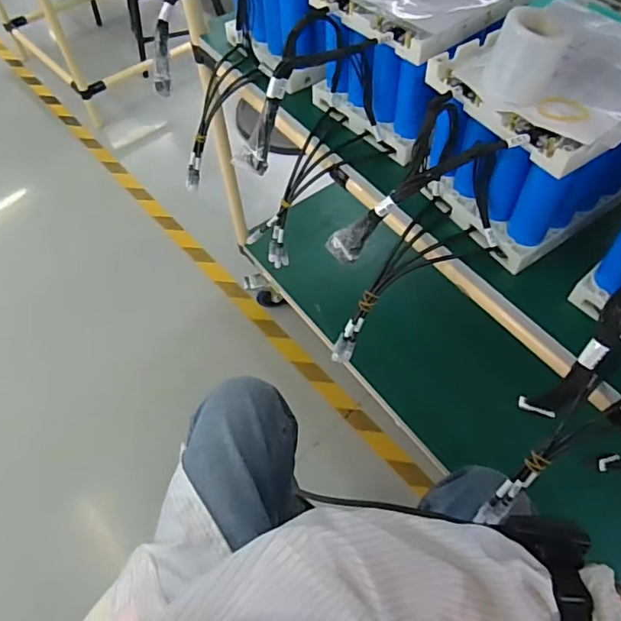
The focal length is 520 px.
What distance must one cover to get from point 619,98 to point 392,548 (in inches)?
16.76

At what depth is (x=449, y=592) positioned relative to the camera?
0.388 metres

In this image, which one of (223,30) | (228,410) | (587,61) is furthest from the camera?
(223,30)

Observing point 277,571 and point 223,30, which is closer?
point 277,571

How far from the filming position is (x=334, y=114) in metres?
0.680

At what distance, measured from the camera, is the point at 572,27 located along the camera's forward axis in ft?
1.610

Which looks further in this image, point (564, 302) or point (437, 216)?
point (437, 216)

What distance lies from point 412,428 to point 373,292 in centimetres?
44.9

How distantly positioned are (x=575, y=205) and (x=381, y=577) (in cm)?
39.9

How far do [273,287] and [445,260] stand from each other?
70.3 centimetres

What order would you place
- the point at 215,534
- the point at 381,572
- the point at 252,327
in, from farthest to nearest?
1. the point at 252,327
2. the point at 215,534
3. the point at 381,572

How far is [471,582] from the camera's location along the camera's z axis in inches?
15.23

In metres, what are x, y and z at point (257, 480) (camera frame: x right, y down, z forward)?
(-0.059, 0.191, 0.621)

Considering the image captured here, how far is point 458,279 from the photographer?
0.577m

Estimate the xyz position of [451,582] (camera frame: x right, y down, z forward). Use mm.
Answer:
(102, 193, 389)

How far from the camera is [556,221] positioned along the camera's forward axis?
52.7cm

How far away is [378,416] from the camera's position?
1.154m

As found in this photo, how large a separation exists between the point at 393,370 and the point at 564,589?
0.596 metres

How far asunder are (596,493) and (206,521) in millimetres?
676

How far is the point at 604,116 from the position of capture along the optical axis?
42.2 cm

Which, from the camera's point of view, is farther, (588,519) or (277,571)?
(588,519)

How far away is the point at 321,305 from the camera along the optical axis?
1.110 metres

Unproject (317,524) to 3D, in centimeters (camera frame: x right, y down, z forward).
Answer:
(0.6, 13.4, 34.6)
